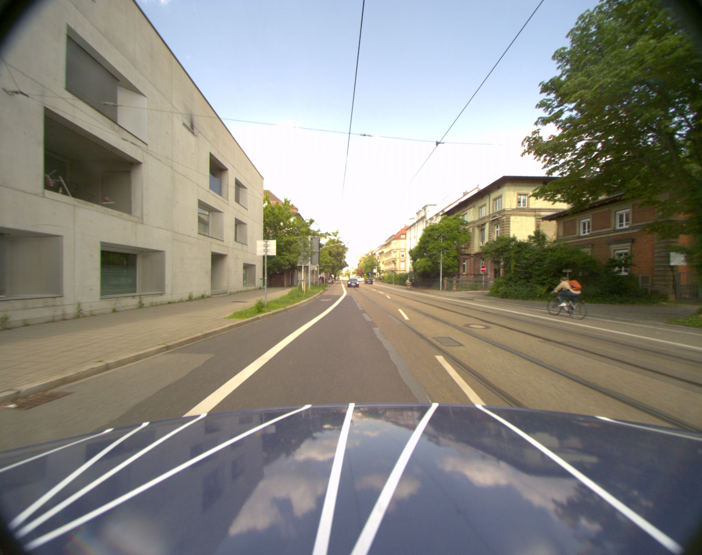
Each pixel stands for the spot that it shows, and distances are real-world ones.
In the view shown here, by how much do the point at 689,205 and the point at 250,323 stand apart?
1625 centimetres

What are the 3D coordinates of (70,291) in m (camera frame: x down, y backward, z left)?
(0.37, -8.06, 9.21)

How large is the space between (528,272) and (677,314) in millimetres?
7224

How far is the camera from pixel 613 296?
50.5 feet

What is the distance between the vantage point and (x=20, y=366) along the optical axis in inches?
178

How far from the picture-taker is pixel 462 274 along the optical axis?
35.3 metres

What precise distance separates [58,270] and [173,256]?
17.2 ft

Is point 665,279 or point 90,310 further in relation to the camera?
point 665,279

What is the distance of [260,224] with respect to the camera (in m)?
26.2

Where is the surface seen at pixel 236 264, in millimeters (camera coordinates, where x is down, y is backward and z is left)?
(-1316, -20545, 9632)

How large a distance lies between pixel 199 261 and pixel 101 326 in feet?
26.7

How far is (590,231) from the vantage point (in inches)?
874

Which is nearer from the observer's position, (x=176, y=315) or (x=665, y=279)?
(x=176, y=315)

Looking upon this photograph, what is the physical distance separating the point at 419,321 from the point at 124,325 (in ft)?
32.6

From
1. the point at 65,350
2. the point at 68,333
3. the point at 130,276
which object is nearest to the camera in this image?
the point at 65,350

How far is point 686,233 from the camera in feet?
30.0

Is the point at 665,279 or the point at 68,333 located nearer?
the point at 68,333

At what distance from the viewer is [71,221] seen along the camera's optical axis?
8063mm

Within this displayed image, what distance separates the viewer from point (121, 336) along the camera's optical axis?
6.66 meters

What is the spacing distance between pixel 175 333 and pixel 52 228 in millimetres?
5085

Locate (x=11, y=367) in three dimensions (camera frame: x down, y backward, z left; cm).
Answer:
(157, -442, 612)

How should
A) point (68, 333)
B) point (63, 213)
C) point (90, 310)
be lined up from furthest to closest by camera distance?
point (90, 310) → point (63, 213) → point (68, 333)

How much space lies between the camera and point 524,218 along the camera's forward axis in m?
28.4
